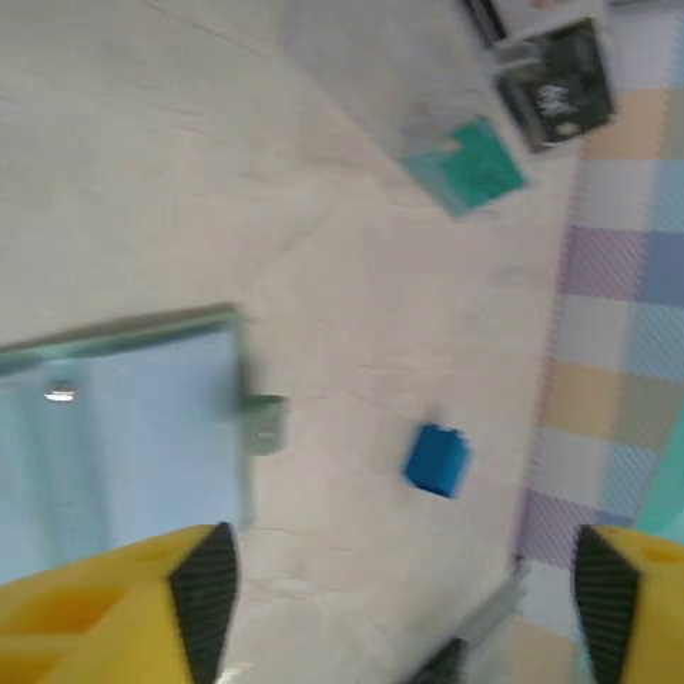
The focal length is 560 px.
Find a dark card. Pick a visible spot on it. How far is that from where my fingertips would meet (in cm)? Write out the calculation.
Where the fingertips would meet: at (405, 555), depth ≈ 9.3 cm
Dark card: at (566, 90), depth ≈ 32.4 cm
Forward = object depth - fingertip depth = 32.4 - 9.3 = 23.1 cm
Right of the fingertips ≈ 9.6 cm
Down from the fingertips ≈ -18.3 cm
Total distance = √(forward² + right² + down²) = √(23.1² + 9.6² + (-18.3)²) = 31.0 cm
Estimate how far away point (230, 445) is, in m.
0.230
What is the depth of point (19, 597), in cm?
6.5
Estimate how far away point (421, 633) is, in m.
0.474
